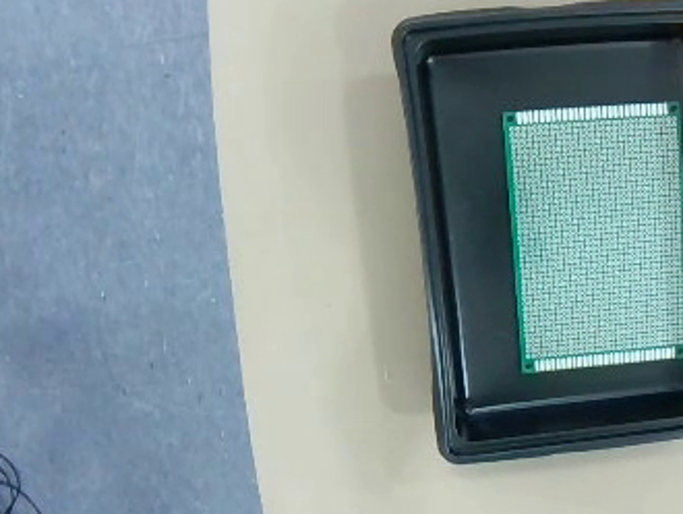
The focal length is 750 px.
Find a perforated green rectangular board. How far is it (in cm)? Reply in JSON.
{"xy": [597, 175], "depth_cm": 32.1}
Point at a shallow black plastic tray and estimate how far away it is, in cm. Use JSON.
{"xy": [472, 69], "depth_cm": 30.7}
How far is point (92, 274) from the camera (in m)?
1.215
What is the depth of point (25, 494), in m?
1.353
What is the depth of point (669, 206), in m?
0.325
